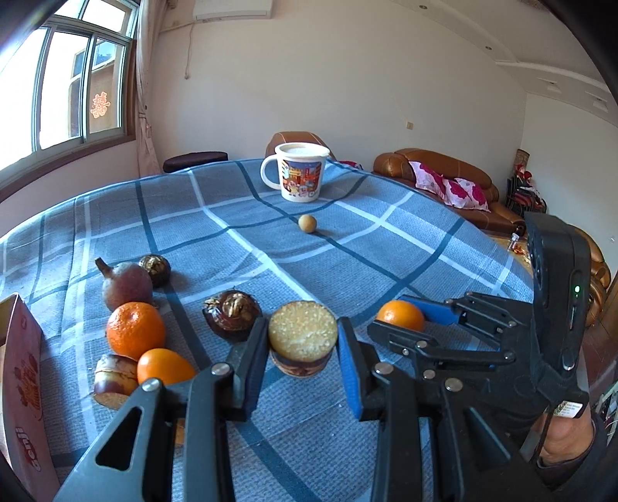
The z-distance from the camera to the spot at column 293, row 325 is 0.11m.
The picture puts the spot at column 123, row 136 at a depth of 1.38m.
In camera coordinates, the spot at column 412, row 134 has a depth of 2.31m.
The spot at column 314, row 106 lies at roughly 2.04m from the camera.
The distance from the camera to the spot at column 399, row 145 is 2.39m.
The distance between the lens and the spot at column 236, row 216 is 0.35m.
